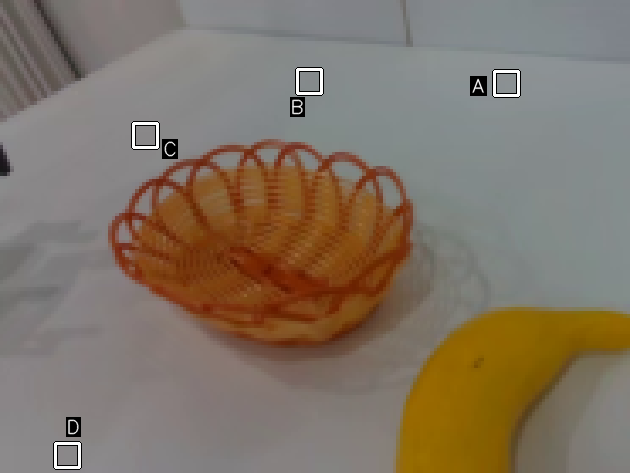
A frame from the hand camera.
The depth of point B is 55.9 cm.
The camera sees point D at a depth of 28.4 cm.
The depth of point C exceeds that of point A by 11.4 cm.
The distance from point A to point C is 32.5 cm.
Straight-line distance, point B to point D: 38.7 cm.
